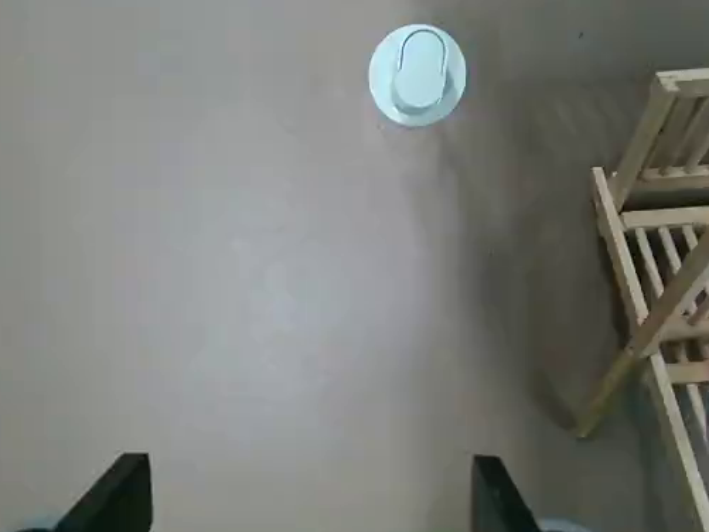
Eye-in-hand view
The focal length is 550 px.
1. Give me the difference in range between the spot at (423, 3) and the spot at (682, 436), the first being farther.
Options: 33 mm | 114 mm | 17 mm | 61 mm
114 mm
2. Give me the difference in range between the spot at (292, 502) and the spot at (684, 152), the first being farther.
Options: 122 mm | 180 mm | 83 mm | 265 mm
122 mm
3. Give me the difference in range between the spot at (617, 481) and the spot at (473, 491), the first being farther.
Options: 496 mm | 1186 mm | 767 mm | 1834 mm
496 mm
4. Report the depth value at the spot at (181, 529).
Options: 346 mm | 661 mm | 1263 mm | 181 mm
661 mm
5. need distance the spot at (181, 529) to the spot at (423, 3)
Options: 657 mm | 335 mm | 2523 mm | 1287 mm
657 mm
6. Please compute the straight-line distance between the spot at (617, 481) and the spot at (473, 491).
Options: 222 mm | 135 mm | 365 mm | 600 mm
600 mm
